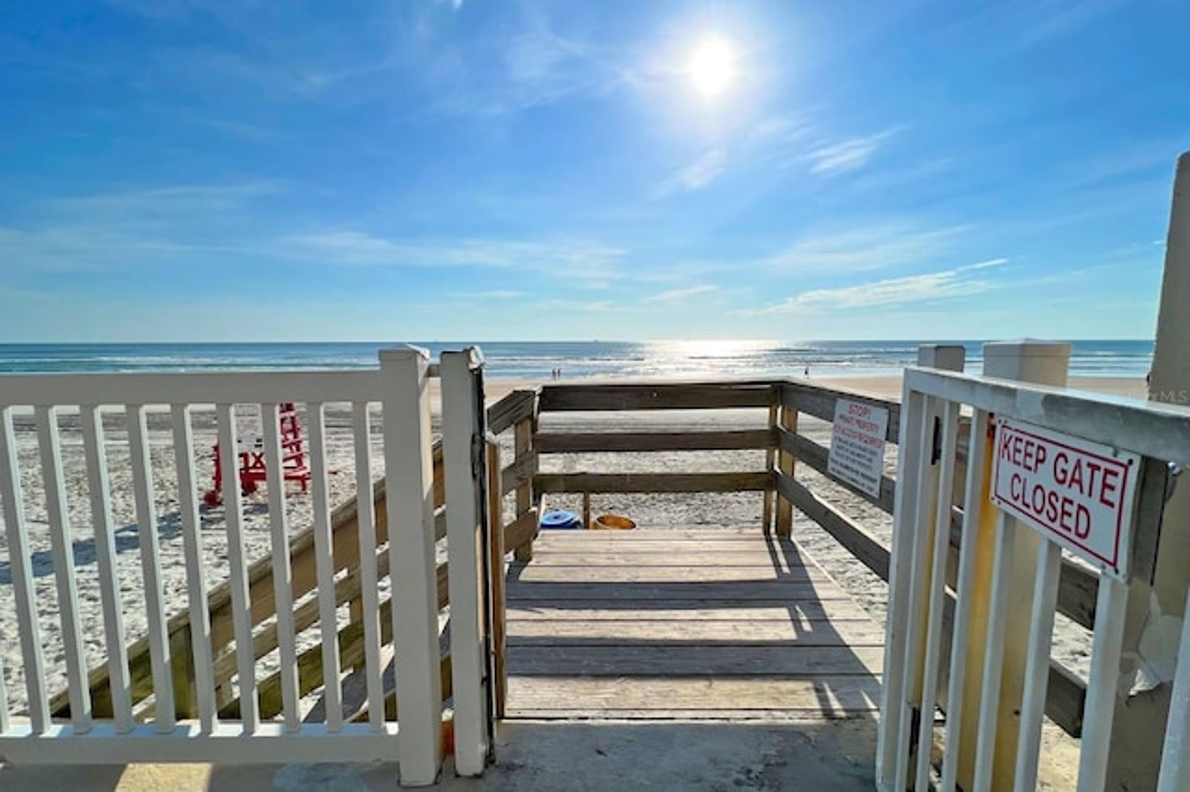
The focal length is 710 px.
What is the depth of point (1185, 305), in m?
1.516
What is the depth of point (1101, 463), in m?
1.239
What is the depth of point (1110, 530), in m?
1.221
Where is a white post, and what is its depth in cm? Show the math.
Location: (1025, 545)
Opposite edges: (1006, 787), (1029, 341)
Apparent span = √((1029 - 1006)² + (787 - 341)²) = 447 px
Actual span ≈ 115.2 cm
Distance = focal length × actual span / apparent span = 710 × 115.2 / 447 = 183.0 cm
